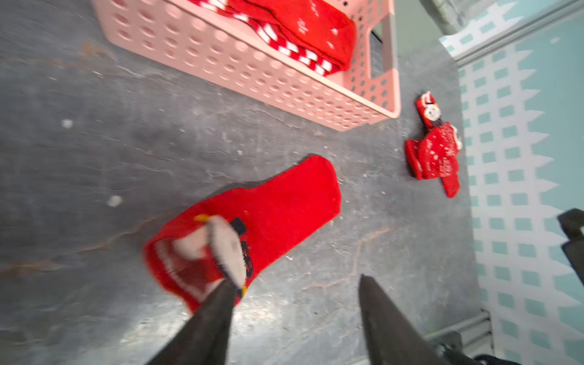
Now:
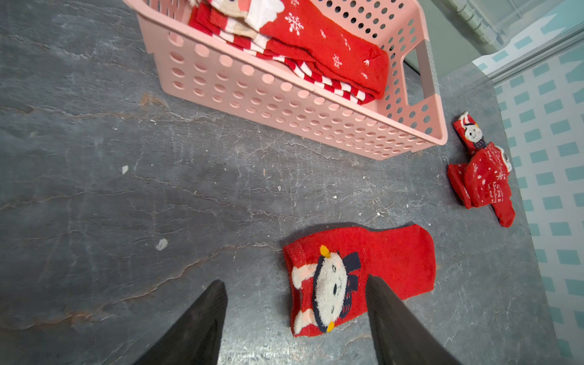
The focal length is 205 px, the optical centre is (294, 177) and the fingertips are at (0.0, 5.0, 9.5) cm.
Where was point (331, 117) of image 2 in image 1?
[290, 84]
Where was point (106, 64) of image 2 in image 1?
[34, 2]
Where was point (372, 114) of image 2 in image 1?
[329, 82]
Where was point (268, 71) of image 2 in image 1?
[220, 28]
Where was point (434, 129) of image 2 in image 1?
[389, 103]
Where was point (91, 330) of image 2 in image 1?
[41, 279]
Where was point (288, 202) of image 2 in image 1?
[249, 166]
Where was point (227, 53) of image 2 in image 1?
[174, 3]
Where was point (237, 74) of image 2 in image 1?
[187, 28]
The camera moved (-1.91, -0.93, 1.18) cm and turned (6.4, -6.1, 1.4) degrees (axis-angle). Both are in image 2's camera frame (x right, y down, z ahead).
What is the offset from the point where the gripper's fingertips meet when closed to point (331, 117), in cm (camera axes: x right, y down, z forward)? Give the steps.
In image 1: (290, 84)
Lens distortion: small
Without the rotation = (290, 84) rotated by (-6.4, 6.1, -1.4) degrees = (310, 110)
Disparity in x = 310 − 331 = -21 px
Pixels from centre = 310 − 294 = 16 px
Depth = (focal length × move right − pixels from centre × move ahead) ÷ disparity = (205 × (-1.91) − 16 × 1.18) ÷ (-21) = (-391.55 − 18.88) ÷ (-21) = -410.43 ÷ (-21) = 19.5 cm
Right of the camera ≈ 3.6 cm
Down from the camera ≈ -5.3 cm
From the fingertips = (right, down, depth) − fingertips = (3.6, -5.3, 19.5) − (0.0, 5.0, 9.5) = (3.6, -10.3, 10.0) cm
Between the fingers? no
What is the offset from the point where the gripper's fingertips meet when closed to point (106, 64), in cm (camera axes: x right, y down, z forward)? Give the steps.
In image 1: (34, 2)
Lens distortion: small
Without the rotation = (34, 2) rotated by (-6.4, 6.1, -1.4) degrees = (97, 59)
Disparity in x = 97 − 106 = -9 px, too small to triangulate
Depth ≈ 16.3 cm
Right of the camera ≈ -15.1 cm
Down from the camera ≈ -8.5 cm
From the fingertips = (right, down, depth) − fingertips = (-15.1, -8.5, 16.3) − (0.0, 5.0, 9.5) = (-15.1, -13.5, 6.8) cm
Between the fingers? no
